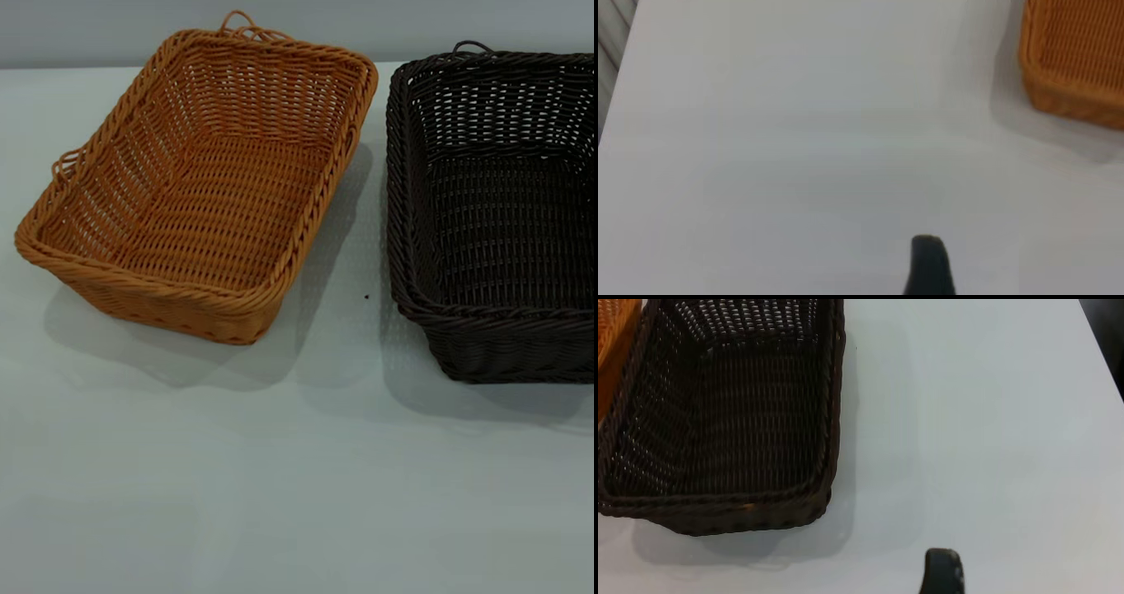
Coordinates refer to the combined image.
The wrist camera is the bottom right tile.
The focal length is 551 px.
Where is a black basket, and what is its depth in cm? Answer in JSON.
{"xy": [733, 396], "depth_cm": 60.3}
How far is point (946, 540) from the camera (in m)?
0.505
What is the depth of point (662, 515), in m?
0.434
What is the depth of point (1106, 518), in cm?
51.4
